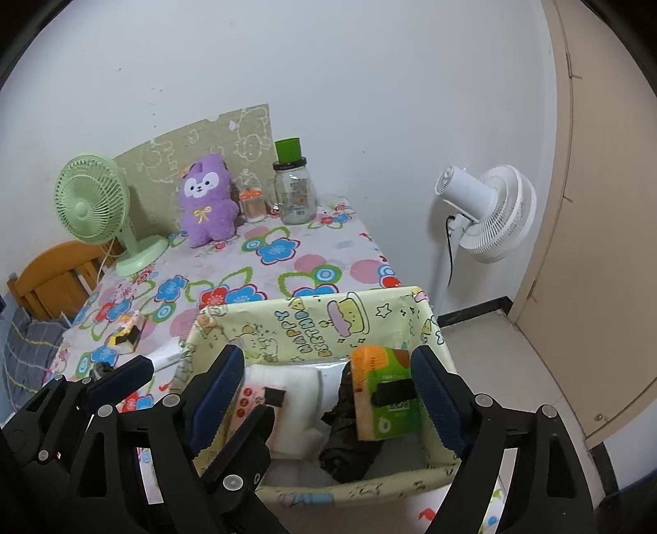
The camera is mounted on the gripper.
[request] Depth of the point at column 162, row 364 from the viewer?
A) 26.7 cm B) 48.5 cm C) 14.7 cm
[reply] A
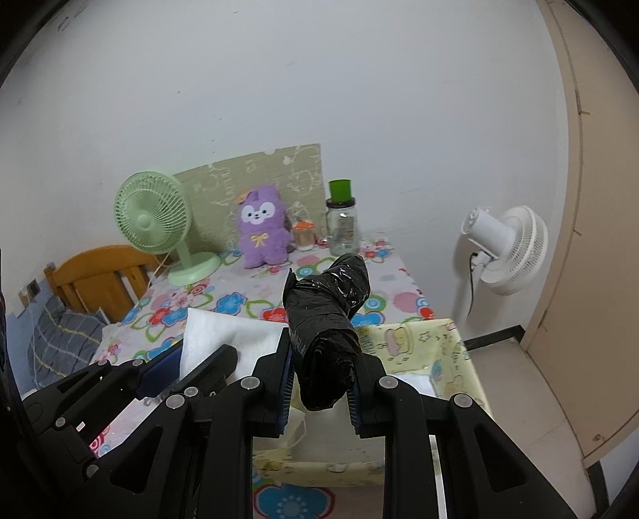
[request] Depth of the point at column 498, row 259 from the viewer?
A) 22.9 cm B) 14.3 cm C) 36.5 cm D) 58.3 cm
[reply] D
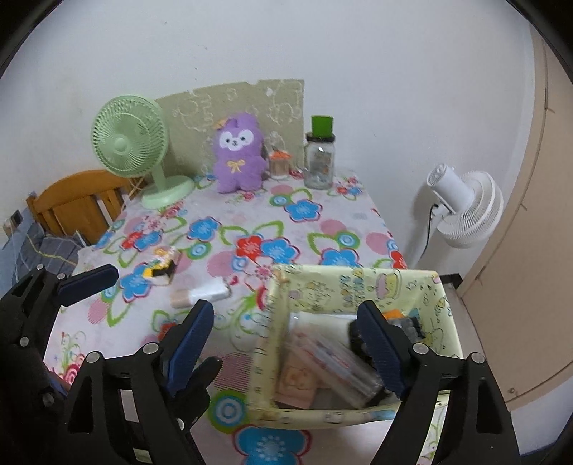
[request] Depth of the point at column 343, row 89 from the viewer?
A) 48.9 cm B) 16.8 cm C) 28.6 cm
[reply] A
